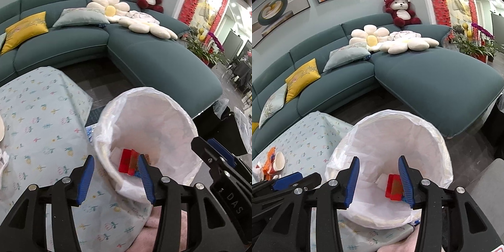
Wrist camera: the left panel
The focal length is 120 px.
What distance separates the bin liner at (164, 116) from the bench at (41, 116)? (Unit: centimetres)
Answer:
About 32.9 cm.
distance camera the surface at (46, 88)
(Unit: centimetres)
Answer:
It's roughly 26.8 cm from the lens.
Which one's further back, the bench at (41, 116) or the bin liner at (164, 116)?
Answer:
The bin liner is more distant.
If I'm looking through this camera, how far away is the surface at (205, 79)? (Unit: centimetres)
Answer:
Roughly 59.9 cm from the viewpoint.
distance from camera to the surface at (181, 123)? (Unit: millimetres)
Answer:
308 mm from the camera.
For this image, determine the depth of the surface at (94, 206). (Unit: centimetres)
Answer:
I'd estimate 17.0 cm.
